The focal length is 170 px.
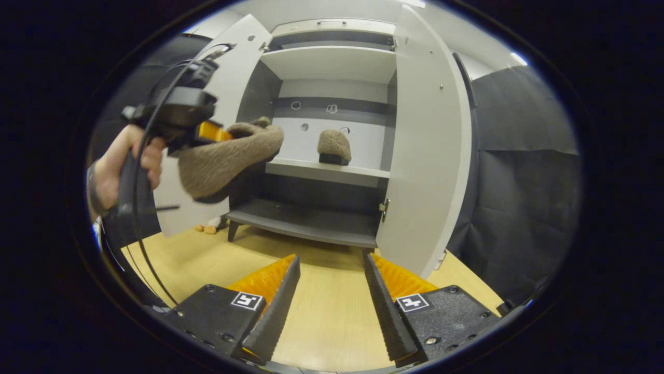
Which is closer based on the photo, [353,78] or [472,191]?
[353,78]

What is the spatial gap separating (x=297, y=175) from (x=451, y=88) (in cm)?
61.7

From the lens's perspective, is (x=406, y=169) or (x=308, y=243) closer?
(x=406, y=169)

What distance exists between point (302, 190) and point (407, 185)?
483mm

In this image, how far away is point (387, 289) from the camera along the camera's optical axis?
88 millimetres

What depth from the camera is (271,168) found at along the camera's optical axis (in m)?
0.670

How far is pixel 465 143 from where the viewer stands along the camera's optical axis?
0.117m

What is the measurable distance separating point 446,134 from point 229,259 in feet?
1.893

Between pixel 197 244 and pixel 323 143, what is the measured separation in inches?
21.35

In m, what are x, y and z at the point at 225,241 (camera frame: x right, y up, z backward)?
(-0.370, -0.199, -0.461)

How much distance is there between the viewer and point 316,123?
24.59 inches

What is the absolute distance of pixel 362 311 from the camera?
27.0 cm

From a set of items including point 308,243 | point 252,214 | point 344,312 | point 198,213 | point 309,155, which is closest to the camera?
point 344,312

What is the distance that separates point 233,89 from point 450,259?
3.389 feet

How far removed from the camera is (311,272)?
40.0cm

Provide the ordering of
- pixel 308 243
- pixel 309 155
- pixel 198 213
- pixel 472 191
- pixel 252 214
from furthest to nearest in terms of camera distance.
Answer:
pixel 472 191
pixel 309 155
pixel 308 243
pixel 252 214
pixel 198 213

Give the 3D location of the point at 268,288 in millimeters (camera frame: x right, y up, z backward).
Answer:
(-44, -75, -88)

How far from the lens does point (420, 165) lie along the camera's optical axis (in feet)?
0.705

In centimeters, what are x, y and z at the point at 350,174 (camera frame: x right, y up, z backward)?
(6.7, 7.3, -63.4)

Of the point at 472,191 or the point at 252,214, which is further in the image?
the point at 472,191

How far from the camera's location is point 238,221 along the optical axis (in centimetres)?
42.1

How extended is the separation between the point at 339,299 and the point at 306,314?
8.9 centimetres

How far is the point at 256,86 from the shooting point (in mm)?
433
